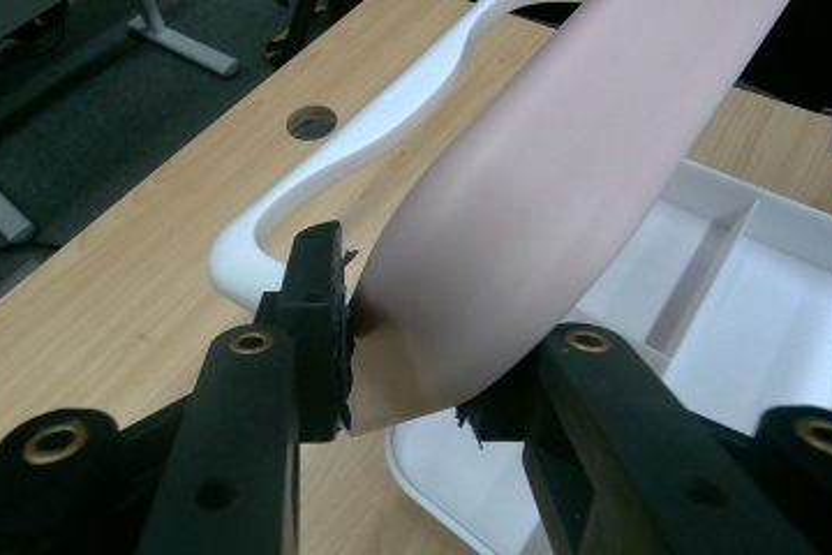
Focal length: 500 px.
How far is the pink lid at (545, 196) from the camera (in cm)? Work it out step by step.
Actual size: about 2.8 cm
Edges: (469, 130), (613, 256)
Size in pixels = sqrt((613 - 469)^2 + (256 - 130)^2) = 191 px
Distance = focal length * actual size / size in pixels = 500 * 2.8 / 191 = 7.3 cm
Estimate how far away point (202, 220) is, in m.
0.43
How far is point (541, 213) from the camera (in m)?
0.07
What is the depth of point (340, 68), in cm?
52.4
